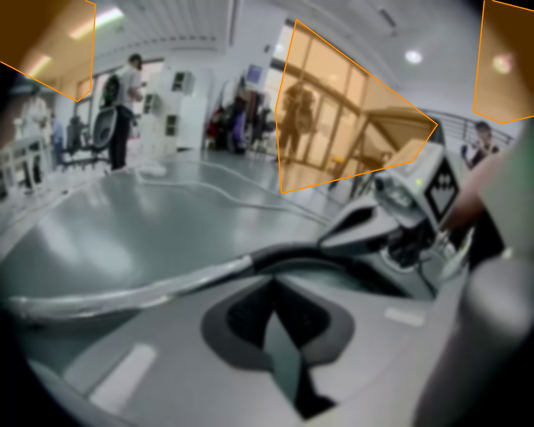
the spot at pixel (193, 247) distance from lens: 8.3 in.
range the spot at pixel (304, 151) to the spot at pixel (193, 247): 169.5 in.
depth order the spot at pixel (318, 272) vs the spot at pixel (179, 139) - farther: The spot at pixel (179, 139).
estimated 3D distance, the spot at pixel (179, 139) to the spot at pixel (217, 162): 76.9 in.
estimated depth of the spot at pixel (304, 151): 149.2 in.
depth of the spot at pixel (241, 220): 13.0 in.
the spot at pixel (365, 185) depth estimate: 53.9 in.
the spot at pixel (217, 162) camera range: 40.2 in.
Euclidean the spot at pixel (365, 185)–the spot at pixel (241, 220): 67.4 in.
